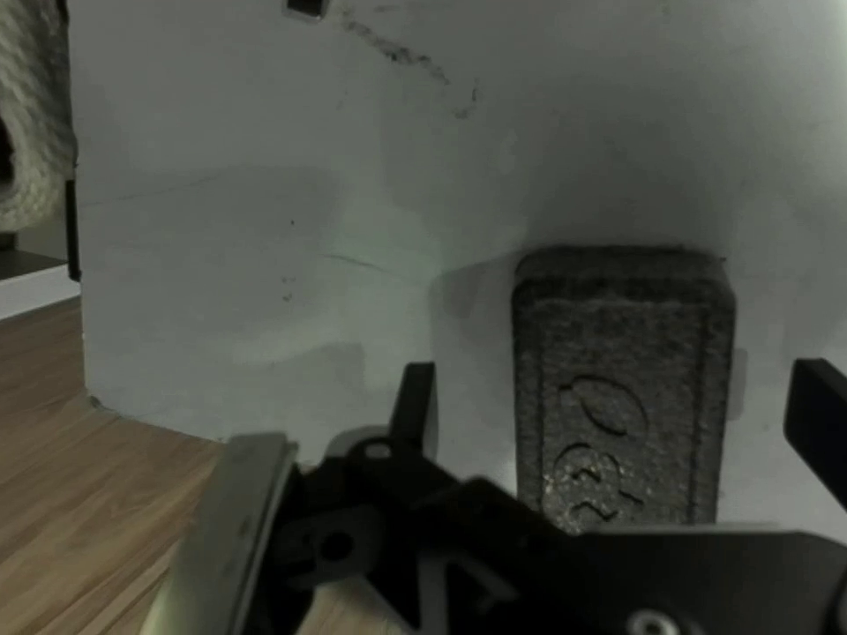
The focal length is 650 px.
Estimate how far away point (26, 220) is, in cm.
23.5
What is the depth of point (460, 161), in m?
0.167
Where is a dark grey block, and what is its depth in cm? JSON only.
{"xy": [624, 345], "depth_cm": 14.3}
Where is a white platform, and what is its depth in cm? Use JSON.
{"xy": [227, 265], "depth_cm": 18.8}
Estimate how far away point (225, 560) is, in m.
0.085
